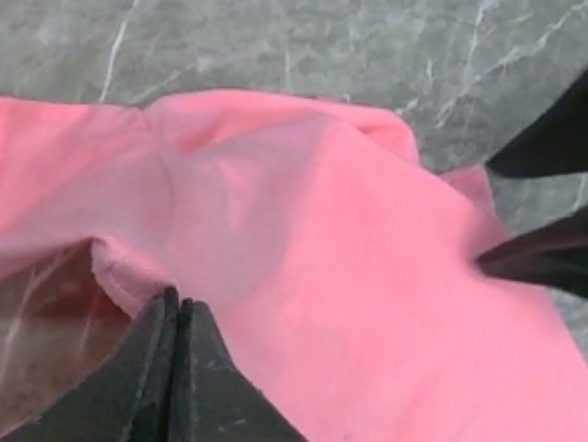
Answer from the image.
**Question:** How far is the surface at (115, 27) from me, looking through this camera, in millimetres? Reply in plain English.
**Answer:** The camera sees the surface at (115, 27) at a depth of 350 millimetres.

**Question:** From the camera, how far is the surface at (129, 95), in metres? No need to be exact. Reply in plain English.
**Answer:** Along the camera's viewing axis, the surface at (129, 95) is 0.35 metres out.

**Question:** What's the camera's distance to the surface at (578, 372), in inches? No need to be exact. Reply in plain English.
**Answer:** Relative to the camera, the surface at (578, 372) sits at a depth of 16 inches.

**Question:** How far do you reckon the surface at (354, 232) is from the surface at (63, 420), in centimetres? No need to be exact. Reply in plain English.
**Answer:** The surface at (354, 232) and the surface at (63, 420) sit about 30 centimetres from each other.

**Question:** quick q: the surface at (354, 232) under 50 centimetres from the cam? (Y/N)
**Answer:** Y.

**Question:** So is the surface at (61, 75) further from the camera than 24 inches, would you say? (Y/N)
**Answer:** N.

